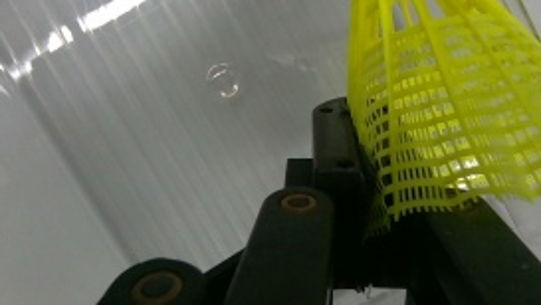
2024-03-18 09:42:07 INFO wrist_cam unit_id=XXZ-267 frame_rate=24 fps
the depth at the surface at [427, 187] (centimeters)? Roughly is fine.
7
In three-dimensional space, how far apart are the yellow shuttlecock located at [454, 92] and the surface at [504, 115] (centimeters)? Roughly is fine.
1
From where the camera stands, is the yellow shuttlecock located at [454, 92] or the surface at [278, 137] closer?
yellow shuttlecock located at [454, 92]
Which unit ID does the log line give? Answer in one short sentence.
The unit ID is XXZ-267.
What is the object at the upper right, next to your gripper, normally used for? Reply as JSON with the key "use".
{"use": "being hit back and forth with rackets in badminton"}
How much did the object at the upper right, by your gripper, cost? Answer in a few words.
Can't tell from the photo.
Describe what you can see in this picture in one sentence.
A yellow shuttlecock with a mesh skirt is beside my black gripper, in front of a pale grey ribbed surface with a small, shiny, clear mark on it.
